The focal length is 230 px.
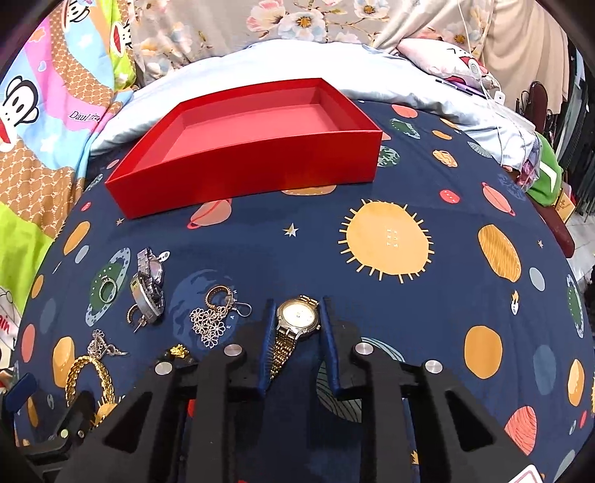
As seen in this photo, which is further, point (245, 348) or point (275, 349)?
point (275, 349)

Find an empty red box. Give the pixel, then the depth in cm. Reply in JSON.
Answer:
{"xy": [242, 171], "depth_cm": 16.7}

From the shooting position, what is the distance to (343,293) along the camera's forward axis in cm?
13.2

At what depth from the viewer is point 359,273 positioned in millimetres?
139

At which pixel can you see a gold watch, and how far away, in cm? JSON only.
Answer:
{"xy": [299, 316], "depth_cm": 11.5}

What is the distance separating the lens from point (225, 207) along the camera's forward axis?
18.1 centimetres

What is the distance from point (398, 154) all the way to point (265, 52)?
90.0 cm

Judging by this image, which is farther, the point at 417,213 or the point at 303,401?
the point at 417,213

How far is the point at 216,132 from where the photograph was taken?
282mm

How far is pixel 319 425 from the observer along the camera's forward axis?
8.9 cm

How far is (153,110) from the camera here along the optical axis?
12.91 inches

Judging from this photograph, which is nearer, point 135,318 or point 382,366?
point 382,366

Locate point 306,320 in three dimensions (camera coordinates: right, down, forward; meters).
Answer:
(0.004, 0.036, 0.114)

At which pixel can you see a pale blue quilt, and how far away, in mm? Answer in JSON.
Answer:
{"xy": [279, 62], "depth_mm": 538}

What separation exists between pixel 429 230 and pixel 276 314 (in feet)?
0.418

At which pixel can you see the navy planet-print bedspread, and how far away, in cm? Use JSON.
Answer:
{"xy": [409, 297], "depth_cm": 12.6}

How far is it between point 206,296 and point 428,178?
0.220 m

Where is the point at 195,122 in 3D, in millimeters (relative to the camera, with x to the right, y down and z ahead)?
(-171, -211, 312)

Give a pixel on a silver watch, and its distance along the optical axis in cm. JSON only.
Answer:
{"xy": [148, 286], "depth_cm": 12.8}

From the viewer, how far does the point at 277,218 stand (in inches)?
6.69

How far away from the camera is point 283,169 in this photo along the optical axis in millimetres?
170

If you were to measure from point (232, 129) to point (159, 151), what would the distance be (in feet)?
0.347

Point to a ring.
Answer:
(108, 290)
